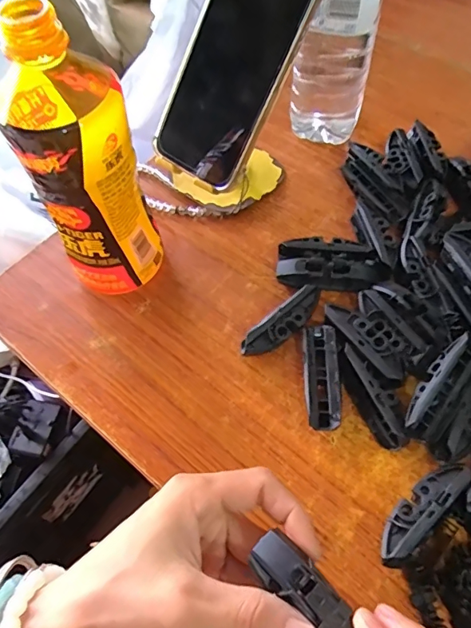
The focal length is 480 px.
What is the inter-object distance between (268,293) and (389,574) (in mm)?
200

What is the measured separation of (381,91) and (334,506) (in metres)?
0.396

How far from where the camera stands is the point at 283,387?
32.4 centimetres

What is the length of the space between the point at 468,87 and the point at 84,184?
415 millimetres

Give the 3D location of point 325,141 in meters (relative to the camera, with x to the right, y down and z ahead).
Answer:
(0.085, -0.163, 0.453)

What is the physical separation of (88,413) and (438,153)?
35.5 cm

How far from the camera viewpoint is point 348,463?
297mm

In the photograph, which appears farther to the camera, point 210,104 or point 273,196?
point 273,196

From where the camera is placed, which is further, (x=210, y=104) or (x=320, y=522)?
(x=210, y=104)

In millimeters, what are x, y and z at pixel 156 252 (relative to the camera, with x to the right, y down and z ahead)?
(-60, -47, 363)

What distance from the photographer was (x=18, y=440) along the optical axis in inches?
23.41

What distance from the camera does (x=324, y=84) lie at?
0.389 metres

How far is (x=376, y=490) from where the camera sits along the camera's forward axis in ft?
0.945

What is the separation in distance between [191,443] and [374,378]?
125mm

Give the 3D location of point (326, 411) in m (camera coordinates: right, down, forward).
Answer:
(0.058, 0.061, 0.301)

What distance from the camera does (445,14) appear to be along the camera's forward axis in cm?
55.7

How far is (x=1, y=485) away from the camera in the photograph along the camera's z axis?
61.1cm

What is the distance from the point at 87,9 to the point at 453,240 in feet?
5.034

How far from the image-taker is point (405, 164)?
0.405 metres

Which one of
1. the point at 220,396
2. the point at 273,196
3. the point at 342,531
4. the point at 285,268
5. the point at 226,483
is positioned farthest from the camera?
the point at 273,196

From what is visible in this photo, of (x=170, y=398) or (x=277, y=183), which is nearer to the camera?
(x=170, y=398)

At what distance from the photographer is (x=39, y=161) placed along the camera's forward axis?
0.258 m

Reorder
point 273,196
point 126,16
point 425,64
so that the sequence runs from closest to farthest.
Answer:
point 273,196 → point 425,64 → point 126,16
